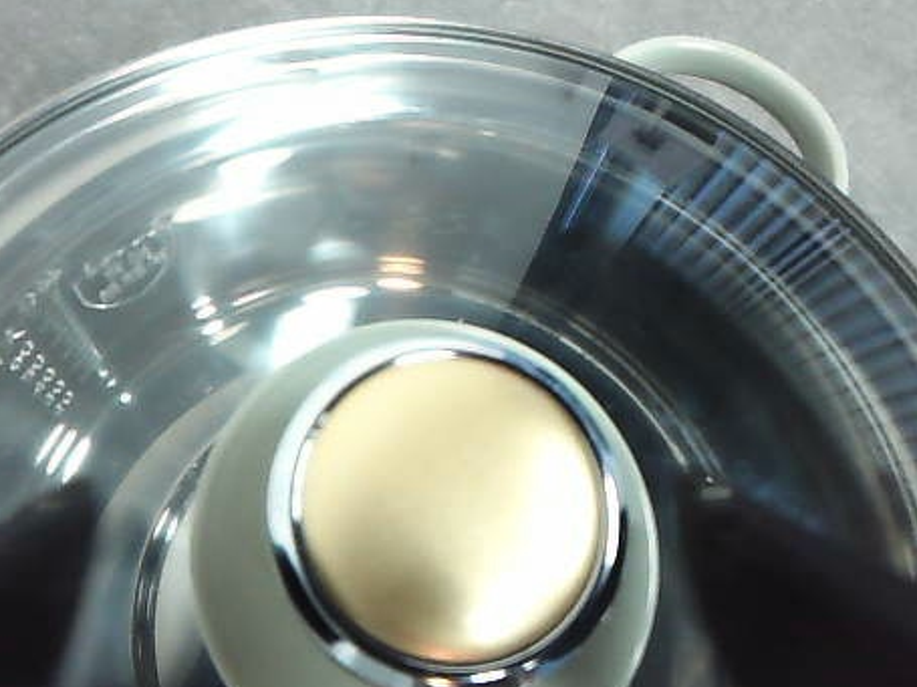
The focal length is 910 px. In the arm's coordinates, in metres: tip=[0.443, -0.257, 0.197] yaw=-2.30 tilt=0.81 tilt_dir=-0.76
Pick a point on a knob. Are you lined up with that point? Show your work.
Knob: at (450, 518)
Spot straight below the gripper: (384, 500)
Error right in the picture ≈ 0.008 m
Error up in the picture ≈ -0.006 m
Picture right, in the arm's axes = (cos(yaw), sin(yaw)) = (cos(-2.30), sin(-2.30)) = (-0.666, -0.746)
Picture up, in the arm's axes = (-sin(yaw), cos(yaw)) = (0.746, -0.666)
Move = error right × picture right + error up × picture up = 0.008 × (-0.666, -0.746) + (-0.006) × (0.746, -0.666) = (-0.010, -0.002) m
Goal = tip + move = (0.443, -0.257) + (-0.010, -0.002) = (0.433, -0.259) m
Length of the move = √((-0.010)² + (-0.002)²) = 0.010 m
Lined up (within 0.02 m)? 0.010 < 0.02, so yes
